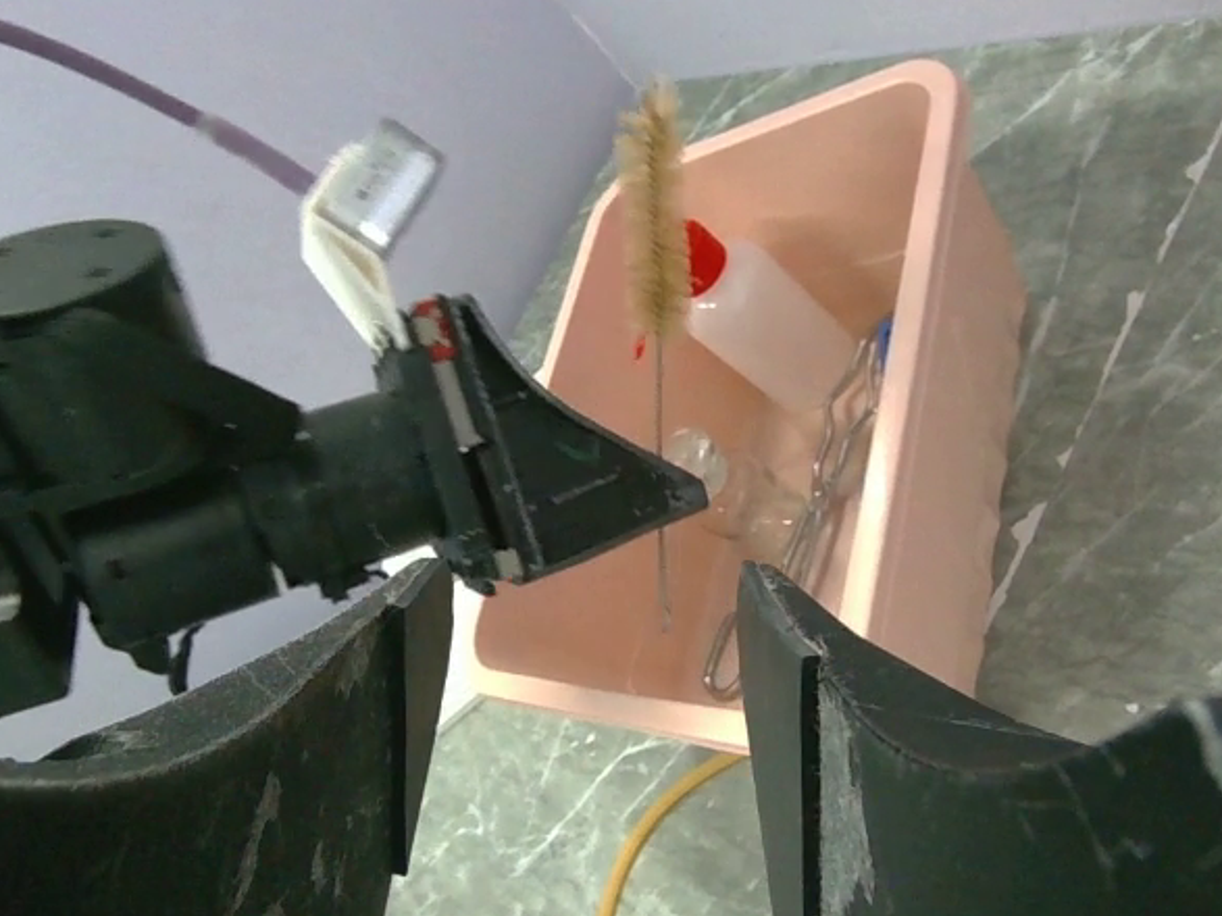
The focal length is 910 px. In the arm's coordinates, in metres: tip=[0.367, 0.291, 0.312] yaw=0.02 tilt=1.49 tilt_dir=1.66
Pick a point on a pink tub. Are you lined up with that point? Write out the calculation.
Pink tub: pixel (842, 182)
Spot straight below the gripper: (1129, 857)
Error right in the picture ≈ -0.016 m
Error up in the picture ≈ 0.293 m
Picture right, in the arm's axes = (cos(yaw), sin(yaw)) = (cos(0.02), sin(0.02)) = (1.000, 0.020)
Picture up, in the arm's axes = (-sin(yaw), cos(yaw)) = (-0.020, 1.000)
Move = error right × picture right + error up × picture up = -0.016 × (1.000, 0.020) + 0.293 × (-0.020, 1.000) = (-0.022, 0.293) m
New position = tip + move = (0.367, 0.291) + (-0.022, 0.293) = (0.345, 0.584) m
Distance to move = √((-0.022)² + 0.293²) = 0.294 m
Lined up (within 0.02 m)? 0.294 ≥ 0.02, so no
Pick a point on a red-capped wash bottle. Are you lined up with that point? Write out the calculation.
Red-capped wash bottle: pixel (762, 325)
Spot straight below the gripper: (1129, 857)
Error right in the picture ≈ -0.080 m
Error up in the picture ≈ 0.253 m
Picture right, in the arm's axes = (cos(yaw), sin(yaw)) = (cos(0.02), sin(0.02)) = (1.000, 0.020)
Picture up, in the arm's axes = (-sin(yaw), cos(yaw)) = (-0.020, 1.000)
Move = error right × picture right + error up × picture up = -0.080 × (1.000, 0.020) + 0.253 × (-0.020, 1.000) = (-0.085, 0.251) m
New position = tip + move = (0.367, 0.291) + (-0.085, 0.251) = (0.282, 0.542) m
Distance to move = √((-0.085)² + 0.251²) = 0.265 m
Lined up (within 0.02 m)? 0.265 ≥ 0.02, so no
